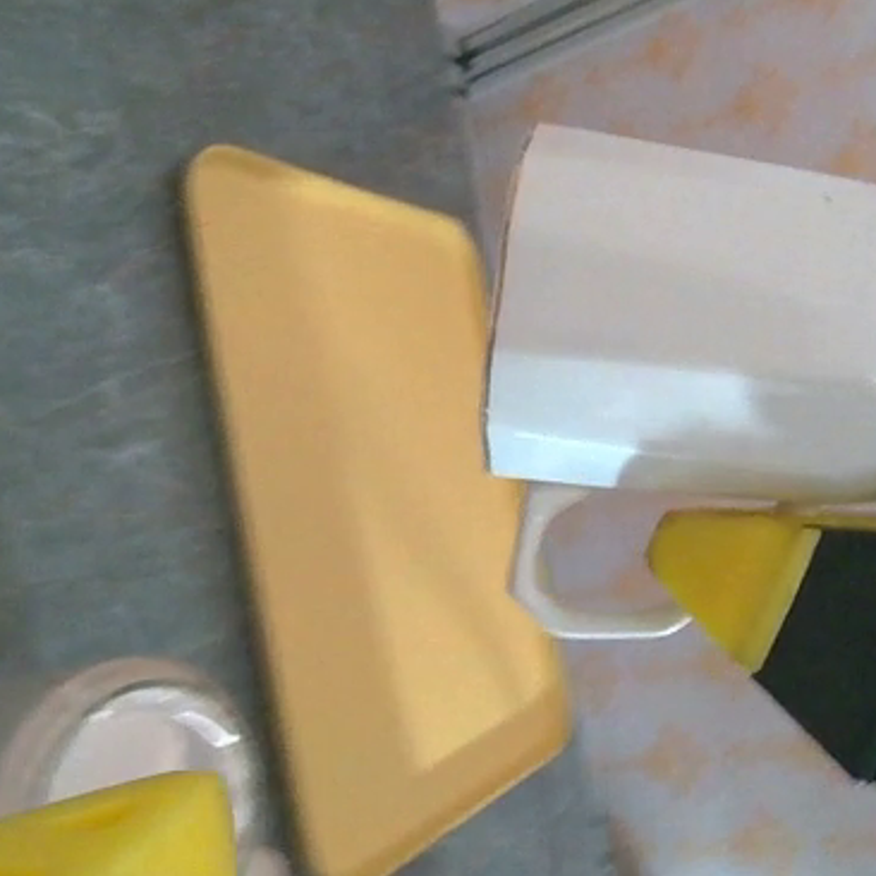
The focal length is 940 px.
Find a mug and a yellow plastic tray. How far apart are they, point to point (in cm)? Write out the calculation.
Mug: at (731, 331), depth ≈ 19.3 cm
Yellow plastic tray: at (415, 680), depth ≈ 54.2 cm
Gap across the image ≈ 19.7 cm
Depth gap = 54.2 − 19.3 = 34.9 cm
Total distance = √(gap across the image² + depth gap²) = √(19.7² + 34.9²) = 40.1 cm
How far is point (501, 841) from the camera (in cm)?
58.8
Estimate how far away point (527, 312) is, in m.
0.192
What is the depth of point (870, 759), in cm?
20.5
